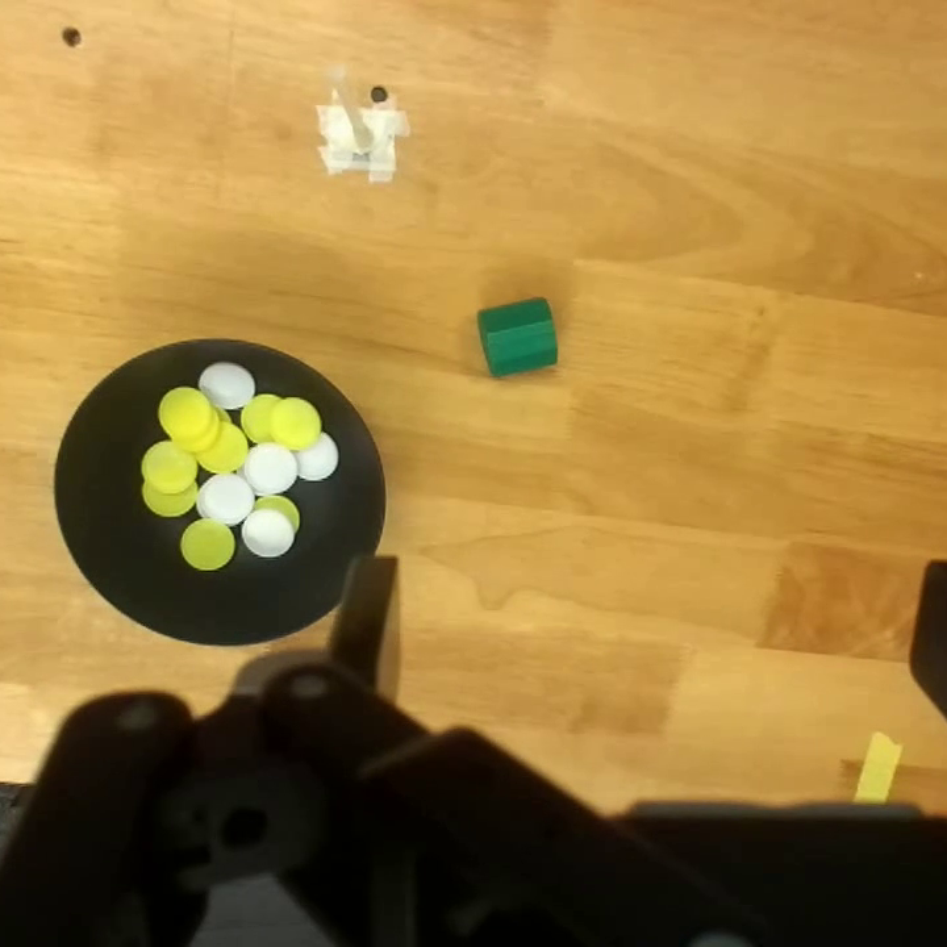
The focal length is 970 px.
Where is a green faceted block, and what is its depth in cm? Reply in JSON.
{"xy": [517, 338], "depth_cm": 52.3}
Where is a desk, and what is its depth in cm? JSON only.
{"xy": [809, 446], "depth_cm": 59.8}
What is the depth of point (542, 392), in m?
0.573
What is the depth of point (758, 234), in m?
0.558
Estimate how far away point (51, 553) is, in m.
0.575
